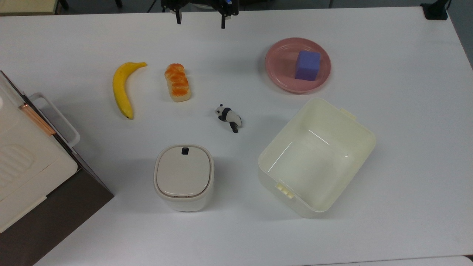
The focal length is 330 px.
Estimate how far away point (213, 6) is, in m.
0.627
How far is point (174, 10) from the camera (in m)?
0.651
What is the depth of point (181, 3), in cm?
62.6
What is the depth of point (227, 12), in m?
0.648
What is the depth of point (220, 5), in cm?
63.1
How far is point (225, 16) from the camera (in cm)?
65.5
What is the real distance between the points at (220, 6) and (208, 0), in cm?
3.1
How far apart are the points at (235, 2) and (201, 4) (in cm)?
6.5
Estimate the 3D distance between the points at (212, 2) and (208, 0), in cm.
0.9
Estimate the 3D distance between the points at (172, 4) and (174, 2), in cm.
0.6
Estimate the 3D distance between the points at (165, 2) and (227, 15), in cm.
12.1
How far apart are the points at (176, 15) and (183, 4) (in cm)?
4.3
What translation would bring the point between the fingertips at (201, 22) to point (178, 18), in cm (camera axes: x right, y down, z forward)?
-4.4, -0.1, -2.2
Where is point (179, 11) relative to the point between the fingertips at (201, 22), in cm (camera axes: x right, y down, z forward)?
-4.1, -1.3, -2.5
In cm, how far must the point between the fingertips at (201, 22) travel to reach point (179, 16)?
5.0
